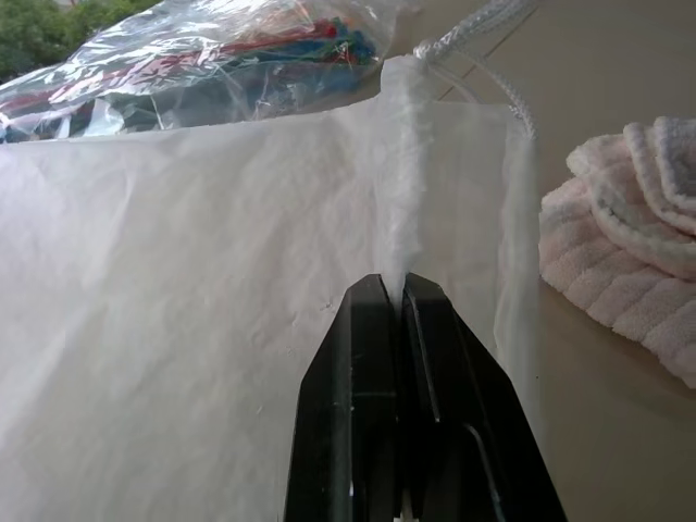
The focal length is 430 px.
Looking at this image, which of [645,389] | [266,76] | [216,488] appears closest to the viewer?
[216,488]

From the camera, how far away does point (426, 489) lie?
0.205 ft

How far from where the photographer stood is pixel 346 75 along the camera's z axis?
389 mm

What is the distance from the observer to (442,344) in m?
0.067

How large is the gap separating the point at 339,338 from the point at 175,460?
54mm

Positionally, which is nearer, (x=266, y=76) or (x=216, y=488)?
(x=216, y=488)

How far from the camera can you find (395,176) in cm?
9.9

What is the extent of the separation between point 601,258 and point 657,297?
0.111 feet

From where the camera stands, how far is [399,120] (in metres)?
0.109

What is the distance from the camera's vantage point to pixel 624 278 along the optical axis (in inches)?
8.52

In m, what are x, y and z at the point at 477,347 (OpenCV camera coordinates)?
(0.020, 0.014, 0.068)

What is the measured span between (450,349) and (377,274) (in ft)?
0.088

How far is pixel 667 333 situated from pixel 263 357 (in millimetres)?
205

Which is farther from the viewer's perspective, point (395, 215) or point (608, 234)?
point (608, 234)

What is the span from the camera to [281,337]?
11.3cm

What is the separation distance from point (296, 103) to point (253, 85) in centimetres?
4.1

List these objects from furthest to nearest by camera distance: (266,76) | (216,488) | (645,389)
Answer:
(266,76) → (645,389) → (216,488)

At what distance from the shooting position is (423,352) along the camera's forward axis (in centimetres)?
6.6

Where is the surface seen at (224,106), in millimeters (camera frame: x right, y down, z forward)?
(-106, -133, 360)

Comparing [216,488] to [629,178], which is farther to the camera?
[629,178]

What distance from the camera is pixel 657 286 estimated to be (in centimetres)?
21.7

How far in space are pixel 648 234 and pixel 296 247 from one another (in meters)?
0.188

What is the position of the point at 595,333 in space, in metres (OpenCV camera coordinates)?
(0.129, 0.037, 0.221)
